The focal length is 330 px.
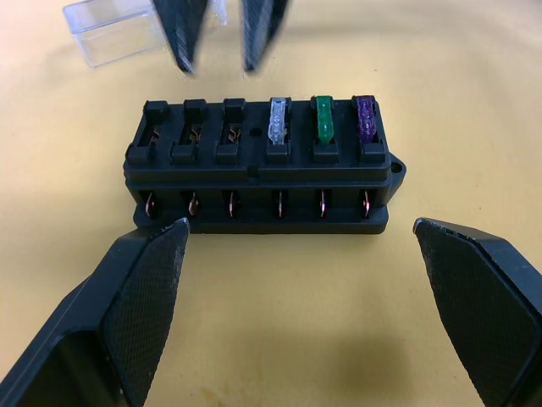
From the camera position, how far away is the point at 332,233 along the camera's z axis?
0.405 ft

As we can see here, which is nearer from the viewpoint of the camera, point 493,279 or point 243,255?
point 493,279

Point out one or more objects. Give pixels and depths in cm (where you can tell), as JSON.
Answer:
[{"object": "purple fuse", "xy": [366, 116], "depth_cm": 11.6}, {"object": "clear cover", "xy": [114, 28]}, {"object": "grey fuse", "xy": [278, 122], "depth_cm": 11.7}, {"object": "green fuse", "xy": [323, 118], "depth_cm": 11.5}]

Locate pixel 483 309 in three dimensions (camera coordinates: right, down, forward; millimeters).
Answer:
(44, 23, 69)

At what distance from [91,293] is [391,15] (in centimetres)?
23.1

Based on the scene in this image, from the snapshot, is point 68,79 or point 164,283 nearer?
point 164,283

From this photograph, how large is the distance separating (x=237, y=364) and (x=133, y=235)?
52 millimetres

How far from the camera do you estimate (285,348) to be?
10.2 centimetres

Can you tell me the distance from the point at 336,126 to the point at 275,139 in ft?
0.08

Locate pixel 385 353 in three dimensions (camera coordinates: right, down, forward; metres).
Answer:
(0.034, 0.046, 0.099)

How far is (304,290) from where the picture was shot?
11.4 cm

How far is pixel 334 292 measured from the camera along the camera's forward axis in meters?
0.11

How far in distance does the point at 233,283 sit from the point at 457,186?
96 millimetres

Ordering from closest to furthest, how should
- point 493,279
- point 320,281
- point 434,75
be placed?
point 493,279
point 320,281
point 434,75

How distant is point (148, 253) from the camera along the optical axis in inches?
2.83

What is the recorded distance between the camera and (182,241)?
0.10 metres

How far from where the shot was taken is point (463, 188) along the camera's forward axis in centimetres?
13.2

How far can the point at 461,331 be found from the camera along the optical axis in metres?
0.08
